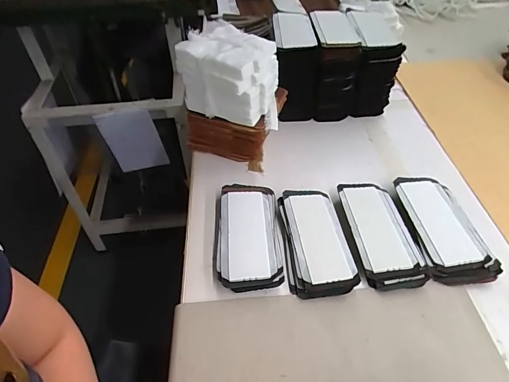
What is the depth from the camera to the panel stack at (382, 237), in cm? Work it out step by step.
Edges: (365, 183), (399, 289)
Real span across the line of sight ≈ 16.1 cm
Span in the image = sqrt((399 - 365)^2 + (289 - 183)^2) = 111 px
Focal length ≈ 350 px
Depth = focal length * real span / span in the image = 350 * 16.1 / 111 = 50.8 cm
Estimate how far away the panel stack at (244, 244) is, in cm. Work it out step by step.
Edges: (237, 184), (251, 291)
Real span across the line of sight ≈ 15.4 cm
Span in the image = sqrt((251 - 237)^2 + (291 - 184)^2) = 108 px
Depth = focal length * real span / span in the image = 350 * 15.4 / 108 = 49.9 cm
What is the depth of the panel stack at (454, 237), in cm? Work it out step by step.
Edges: (401, 177), (475, 283)
Real span across the line of sight ≈ 18.9 cm
Span in the image = sqrt((475 - 401)^2 + (283 - 177)^2) = 129 px
Depth = focal length * real span / span in the image = 350 * 18.9 / 129 = 51.3 cm
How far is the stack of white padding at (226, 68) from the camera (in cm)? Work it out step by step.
Edges: (226, 21), (227, 120)
Real span across the line of sight ≈ 15.9 cm
Span in the image = sqrt((227 - 226)^2 + (120 - 21)^2) = 99 px
Depth = focal length * real span / span in the image = 350 * 15.9 / 99 = 56.2 cm
